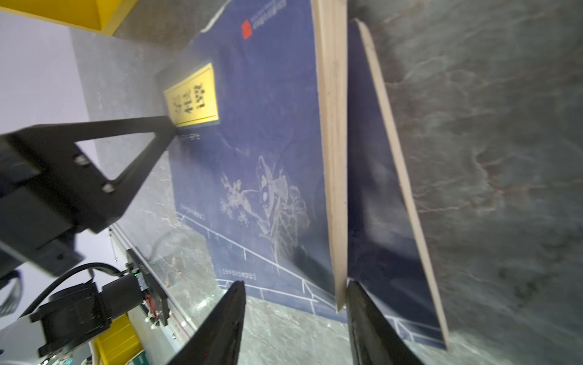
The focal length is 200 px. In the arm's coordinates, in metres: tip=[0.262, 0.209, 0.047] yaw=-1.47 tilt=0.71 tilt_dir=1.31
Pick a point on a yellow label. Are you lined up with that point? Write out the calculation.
Yellow label: pixel (191, 98)
Where the gripper would land, going straight down: (330, 254)
Error right in the picture ≈ -0.102 m
Error up in the picture ≈ 0.088 m
Picture right, in the arm's axes = (cos(yaw), sin(yaw)) = (cos(-1.47), sin(-1.47)) = (0.101, -0.995)
Picture up, in the arm's axes = (-sin(yaw), cos(yaw)) = (0.995, 0.101)
Move = error right × picture right + error up × picture up = -0.102 × (0.101, -0.995) + 0.088 × (0.995, 0.101) = (0.077, 0.110) m
New position = tip + move = (0.262, 0.209) + (0.077, 0.110) = (0.339, 0.319) m
Length of the move = √(0.077² + 0.110²) = 0.134 m
Lined up (within 0.02 m)? 0.134 ≥ 0.02, so no
